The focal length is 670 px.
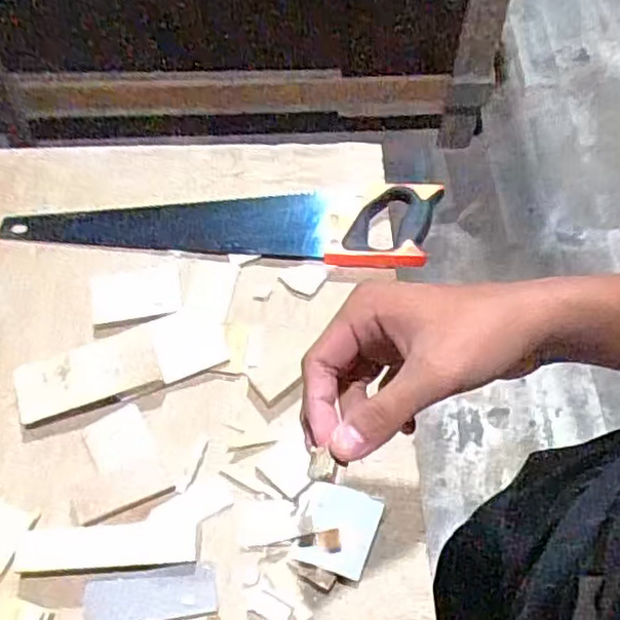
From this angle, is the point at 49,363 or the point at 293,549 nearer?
the point at 293,549

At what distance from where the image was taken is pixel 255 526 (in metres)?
0.643

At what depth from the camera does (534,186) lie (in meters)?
1.794

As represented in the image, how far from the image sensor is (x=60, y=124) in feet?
5.904

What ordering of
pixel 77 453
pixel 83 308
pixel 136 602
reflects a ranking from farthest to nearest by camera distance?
pixel 83 308
pixel 77 453
pixel 136 602

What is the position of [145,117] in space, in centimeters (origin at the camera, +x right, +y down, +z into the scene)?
(-42.8, -49.7, 183.1)

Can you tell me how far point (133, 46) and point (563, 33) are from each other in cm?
124.5

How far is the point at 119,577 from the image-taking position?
612 mm

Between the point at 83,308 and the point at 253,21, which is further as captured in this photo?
the point at 253,21

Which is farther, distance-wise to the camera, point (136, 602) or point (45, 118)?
point (45, 118)

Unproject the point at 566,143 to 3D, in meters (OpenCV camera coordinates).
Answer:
(0.708, -0.457, 1.872)

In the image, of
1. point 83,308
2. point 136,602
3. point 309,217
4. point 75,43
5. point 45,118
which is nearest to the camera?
point 136,602

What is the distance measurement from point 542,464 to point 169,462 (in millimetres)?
364

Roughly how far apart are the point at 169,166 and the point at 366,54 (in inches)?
41.96

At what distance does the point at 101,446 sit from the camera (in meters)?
0.685

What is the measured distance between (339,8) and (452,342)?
1.445 metres

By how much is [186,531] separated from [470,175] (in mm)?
1409

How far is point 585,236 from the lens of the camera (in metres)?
1.713

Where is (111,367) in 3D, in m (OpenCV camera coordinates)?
(-0.209, 0.062, 0.713)

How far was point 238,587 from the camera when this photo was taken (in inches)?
24.10

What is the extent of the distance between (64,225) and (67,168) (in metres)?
0.080

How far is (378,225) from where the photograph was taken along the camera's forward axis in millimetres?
832

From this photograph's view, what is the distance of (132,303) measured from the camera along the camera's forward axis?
0.761 metres
